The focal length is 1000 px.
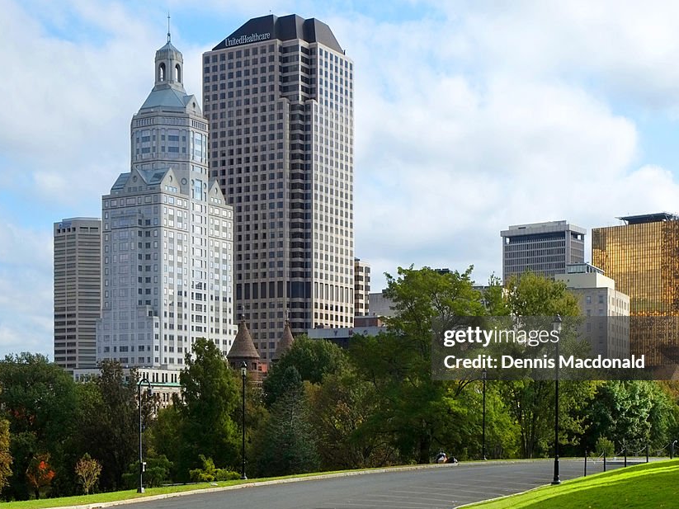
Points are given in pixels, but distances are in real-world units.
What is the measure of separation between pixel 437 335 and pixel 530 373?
14097mm

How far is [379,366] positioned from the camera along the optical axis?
71.4m

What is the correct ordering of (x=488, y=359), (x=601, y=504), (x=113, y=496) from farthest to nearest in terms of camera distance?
(x=488, y=359), (x=113, y=496), (x=601, y=504)

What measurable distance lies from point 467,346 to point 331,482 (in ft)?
75.5

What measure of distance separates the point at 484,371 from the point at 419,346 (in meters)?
4.94

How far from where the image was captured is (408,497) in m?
39.8

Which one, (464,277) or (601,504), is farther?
(464,277)

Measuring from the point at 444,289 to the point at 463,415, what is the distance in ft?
28.8

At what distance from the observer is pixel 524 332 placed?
7712 centimetres

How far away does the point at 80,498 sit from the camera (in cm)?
4101

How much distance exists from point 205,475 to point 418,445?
18.1 meters

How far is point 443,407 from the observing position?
66.1 meters

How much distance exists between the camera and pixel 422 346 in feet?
229

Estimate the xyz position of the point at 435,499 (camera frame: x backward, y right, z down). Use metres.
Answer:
(-39.03, 3.76, 9.61)

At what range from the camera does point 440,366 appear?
67811 millimetres

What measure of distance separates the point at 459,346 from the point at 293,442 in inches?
610

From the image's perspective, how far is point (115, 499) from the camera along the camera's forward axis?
4046 cm

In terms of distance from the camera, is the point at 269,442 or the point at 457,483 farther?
the point at 269,442

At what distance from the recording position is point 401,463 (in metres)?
72.9

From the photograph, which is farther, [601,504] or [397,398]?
[397,398]

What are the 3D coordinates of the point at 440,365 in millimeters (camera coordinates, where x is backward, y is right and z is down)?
(-67874, 6869, 7606)

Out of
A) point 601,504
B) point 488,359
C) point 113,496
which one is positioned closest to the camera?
point 601,504

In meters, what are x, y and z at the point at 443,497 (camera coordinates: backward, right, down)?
(-39.80, 4.16, 9.74)
